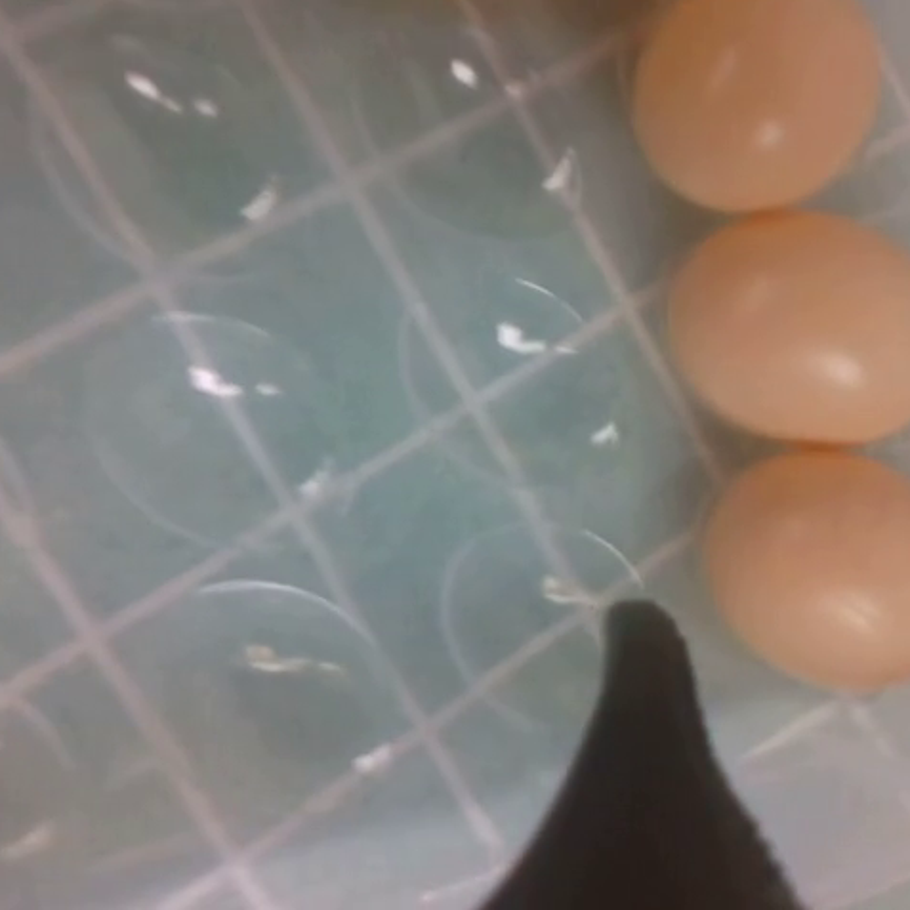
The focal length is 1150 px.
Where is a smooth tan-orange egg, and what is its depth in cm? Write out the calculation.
Location: (838, 565)
Edges: (774, 666), (901, 475)
Apparent size = √((901 - 774)² + (666 - 475)²) = 229 px
Real size ≈ 4.3 cm
Distance = focal length × real size / apparent size = 1150 × 4.3 / 229 = 21.6 cm
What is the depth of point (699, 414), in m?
0.242
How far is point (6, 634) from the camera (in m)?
0.195
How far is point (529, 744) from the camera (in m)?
0.226
